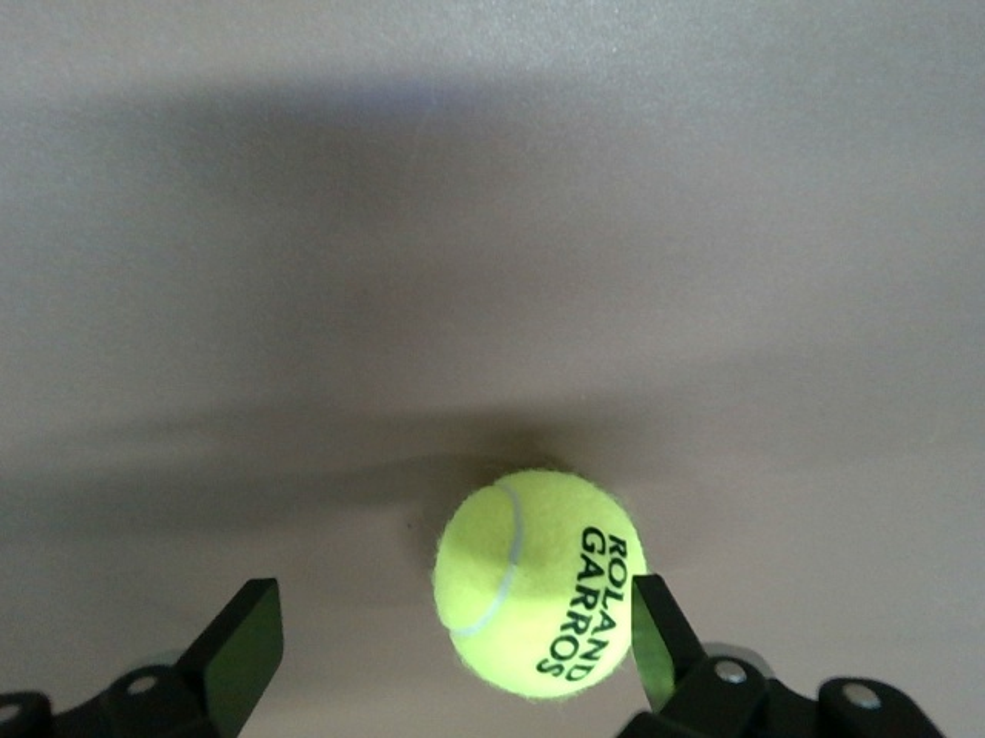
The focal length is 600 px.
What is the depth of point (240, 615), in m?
0.13
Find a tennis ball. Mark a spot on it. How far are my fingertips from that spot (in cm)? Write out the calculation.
Where the fingertips would meet: pixel (457, 588), depth ~ 16.4 cm
Tennis ball: pixel (539, 561), depth ~ 16.5 cm
Ahead = object depth - fingertip depth = 16.5 - 16.4 = 0.1 cm
Right of the fingertips ~ 2.3 cm
Down from the fingertips ~ -0.7 cm
Distance = sqrt(ahead**2 + right**2 + down**2) = sqrt(0.1**2 + 2.3**2 + (-0.7)**2) = 2.4 cm
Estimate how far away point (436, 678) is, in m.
0.26
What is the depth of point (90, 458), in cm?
20.2
